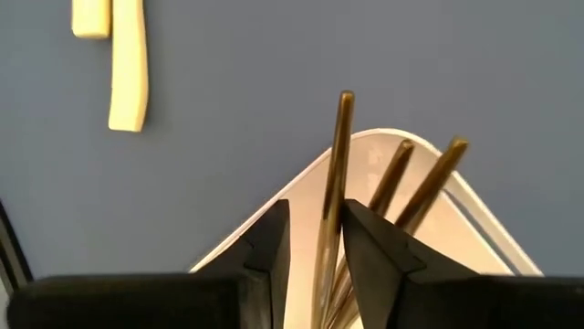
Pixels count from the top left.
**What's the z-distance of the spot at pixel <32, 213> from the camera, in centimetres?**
21.1 centimetres

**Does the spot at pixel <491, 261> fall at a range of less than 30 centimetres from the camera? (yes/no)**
yes

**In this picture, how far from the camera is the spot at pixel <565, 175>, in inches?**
6.5 inches

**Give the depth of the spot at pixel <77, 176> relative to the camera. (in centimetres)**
20.1 centimetres

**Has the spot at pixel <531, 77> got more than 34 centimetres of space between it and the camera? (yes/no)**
no

